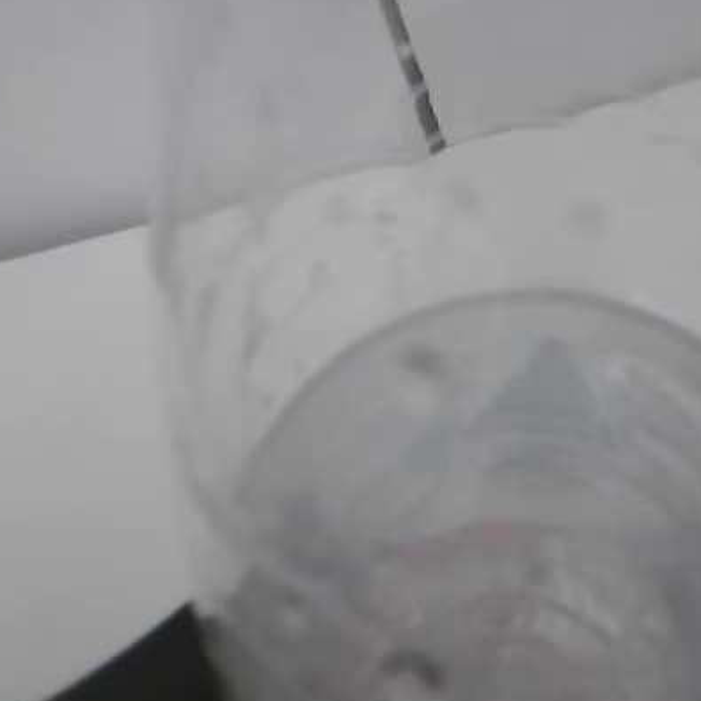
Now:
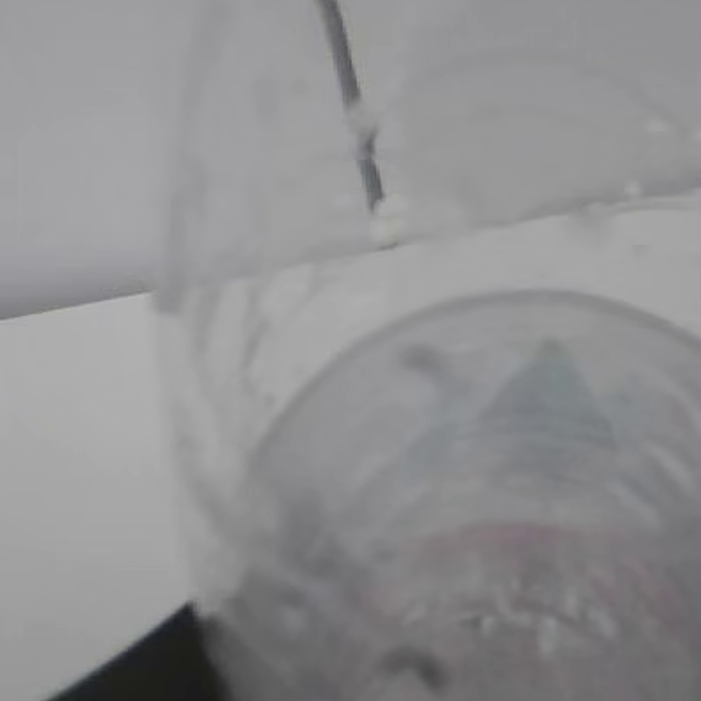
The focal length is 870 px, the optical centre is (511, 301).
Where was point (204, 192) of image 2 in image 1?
[251, 114]
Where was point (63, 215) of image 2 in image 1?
[125, 146]
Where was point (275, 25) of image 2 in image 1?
out of view
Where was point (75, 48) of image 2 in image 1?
out of view
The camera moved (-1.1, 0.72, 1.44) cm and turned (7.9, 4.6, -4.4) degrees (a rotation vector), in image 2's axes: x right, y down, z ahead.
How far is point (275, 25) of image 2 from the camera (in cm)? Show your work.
Same point in image 1: out of view, so can't triangulate
Depth by eye ≈ 35.1 cm
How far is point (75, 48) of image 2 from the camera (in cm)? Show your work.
Same point in image 1: out of view, so can't triangulate
Depth by eye ≈ 35.1 cm
